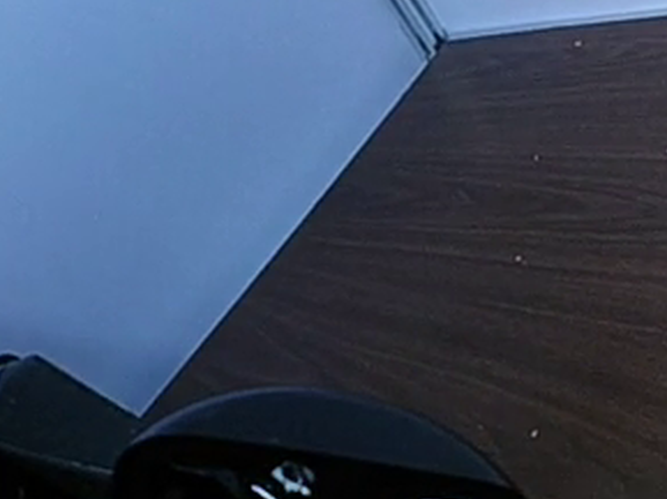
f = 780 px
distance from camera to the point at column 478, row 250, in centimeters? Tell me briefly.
The point at column 478, row 250 appears at a camera distance of 59.0 centimeters.
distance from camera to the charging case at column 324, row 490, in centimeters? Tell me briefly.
The charging case at column 324, row 490 appears at a camera distance of 8.2 centimeters.
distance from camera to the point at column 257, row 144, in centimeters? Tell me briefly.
The point at column 257, row 144 appears at a camera distance of 81.2 centimeters.
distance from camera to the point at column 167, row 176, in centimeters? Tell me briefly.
The point at column 167, row 176 appears at a camera distance of 75.2 centimeters.
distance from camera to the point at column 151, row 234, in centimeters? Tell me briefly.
The point at column 151, row 234 appears at a camera distance of 74.8 centimeters.
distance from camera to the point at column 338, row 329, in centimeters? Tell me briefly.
The point at column 338, row 329 appears at a camera distance of 62.2 centimeters.
